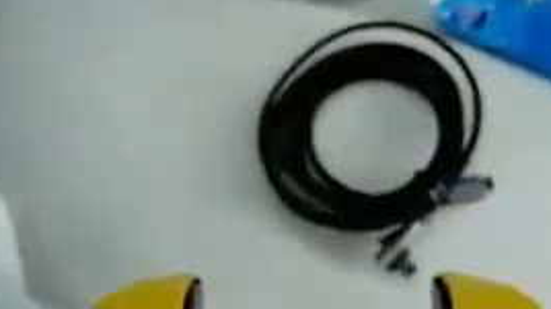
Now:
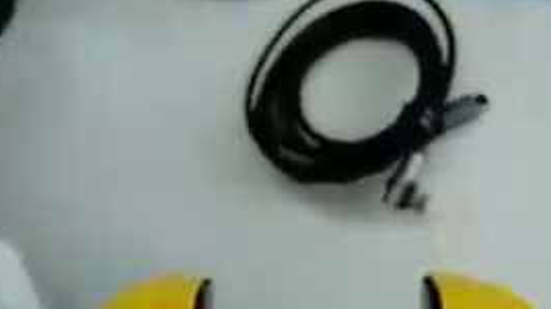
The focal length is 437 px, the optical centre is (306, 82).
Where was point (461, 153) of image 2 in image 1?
[459, 229]
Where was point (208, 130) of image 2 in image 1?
[212, 130]
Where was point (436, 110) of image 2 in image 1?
[447, 185]
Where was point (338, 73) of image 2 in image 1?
[355, 111]
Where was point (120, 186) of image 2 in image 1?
[109, 159]
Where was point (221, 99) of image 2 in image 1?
[231, 102]
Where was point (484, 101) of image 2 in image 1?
[490, 185]
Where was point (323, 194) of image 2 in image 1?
[317, 235]
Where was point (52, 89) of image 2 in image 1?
[53, 28]
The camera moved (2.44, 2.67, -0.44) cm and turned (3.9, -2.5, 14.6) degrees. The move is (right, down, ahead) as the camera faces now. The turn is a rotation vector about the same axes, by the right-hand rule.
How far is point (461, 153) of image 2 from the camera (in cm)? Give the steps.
Match in image 1: (459, 229)
Lens distortion: too large to triangulate
Estimated depth: about 17.2 cm
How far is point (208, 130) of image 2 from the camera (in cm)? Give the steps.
Match in image 1: (212, 130)
Lens distortion: small
Corrected for the turn = (212, 130) rotated by (-3.9, 2.5, -14.6) degrees = (250, 179)
Shift in y = 179 - 130 = 49 px
Pixels from centre = 179 - 82 = 97 px
Depth = (focal length * move down - pixels from centre * move ahead) / shift = (437 * 2.67 - 97 * (-0.44)) / 49 = (1166.79 - (-42.68)) / 49 = 1209.47 / 49 = 24.7 cm
